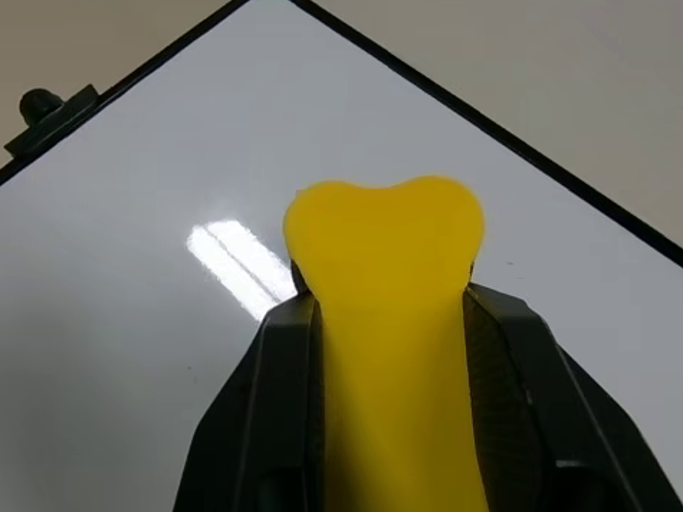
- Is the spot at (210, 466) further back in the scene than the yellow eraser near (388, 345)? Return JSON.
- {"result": false}
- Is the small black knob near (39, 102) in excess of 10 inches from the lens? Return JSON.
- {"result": false}
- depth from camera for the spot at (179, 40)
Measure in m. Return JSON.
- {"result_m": 0.186}
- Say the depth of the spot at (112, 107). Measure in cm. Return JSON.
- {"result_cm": 17.7}
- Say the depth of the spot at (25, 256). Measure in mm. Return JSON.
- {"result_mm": 156}
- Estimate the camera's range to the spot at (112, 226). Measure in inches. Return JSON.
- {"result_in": 6.3}
